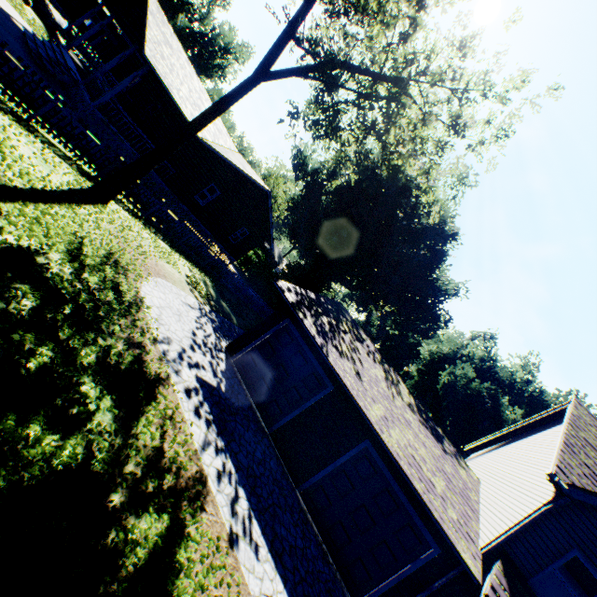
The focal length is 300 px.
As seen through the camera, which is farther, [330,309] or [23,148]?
[330,309]

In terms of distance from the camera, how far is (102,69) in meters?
15.1

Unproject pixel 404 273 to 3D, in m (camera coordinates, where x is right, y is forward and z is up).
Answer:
(13.93, 39.28, 3.25)

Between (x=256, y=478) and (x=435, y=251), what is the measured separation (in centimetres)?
3698

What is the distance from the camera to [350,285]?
45062 mm

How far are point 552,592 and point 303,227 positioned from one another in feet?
105

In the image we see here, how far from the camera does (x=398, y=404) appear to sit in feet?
40.6

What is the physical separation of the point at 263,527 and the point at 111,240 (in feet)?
30.2

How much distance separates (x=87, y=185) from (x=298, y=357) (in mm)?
9956

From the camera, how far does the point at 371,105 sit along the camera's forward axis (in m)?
9.91

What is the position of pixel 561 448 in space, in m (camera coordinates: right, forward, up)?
(8.48, 9.64, -4.84)

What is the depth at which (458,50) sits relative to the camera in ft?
40.6

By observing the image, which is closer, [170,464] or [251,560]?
[170,464]

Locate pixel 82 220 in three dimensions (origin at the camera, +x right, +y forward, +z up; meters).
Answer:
(-6.17, 8.52, 2.22)

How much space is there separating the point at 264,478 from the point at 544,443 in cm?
1175

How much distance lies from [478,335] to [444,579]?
1867 inches

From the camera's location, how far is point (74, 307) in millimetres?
6031

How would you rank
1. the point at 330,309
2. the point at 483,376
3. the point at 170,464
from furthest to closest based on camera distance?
the point at 483,376 > the point at 330,309 > the point at 170,464

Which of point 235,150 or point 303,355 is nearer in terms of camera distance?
point 303,355

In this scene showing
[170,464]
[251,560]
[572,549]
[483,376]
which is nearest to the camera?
[170,464]

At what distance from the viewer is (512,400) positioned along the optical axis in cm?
4444

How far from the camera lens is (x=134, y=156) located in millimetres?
16547

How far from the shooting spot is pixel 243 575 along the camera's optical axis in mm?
5633
